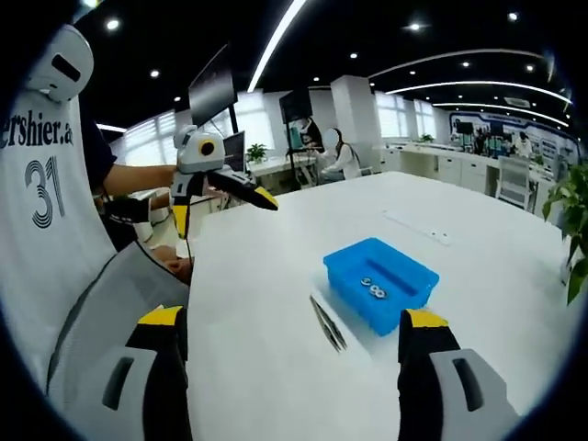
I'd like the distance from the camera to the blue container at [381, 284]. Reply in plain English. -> The blue container at [381, 284] is at a depth of 308mm.
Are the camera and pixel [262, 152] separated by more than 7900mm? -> no
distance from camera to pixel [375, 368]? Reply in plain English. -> In camera coordinates, pixel [375, 368] has a depth of 175mm.
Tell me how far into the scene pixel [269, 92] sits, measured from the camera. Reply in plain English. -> Seen from the camera, pixel [269, 92] lies at a depth of 3866mm.
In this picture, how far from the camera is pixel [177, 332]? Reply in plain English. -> The scene depth at pixel [177, 332] is 74mm.
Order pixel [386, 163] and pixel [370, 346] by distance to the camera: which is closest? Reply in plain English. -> In the depth comparison of pixel [386, 163] and pixel [370, 346], the closer one is pixel [370, 346].
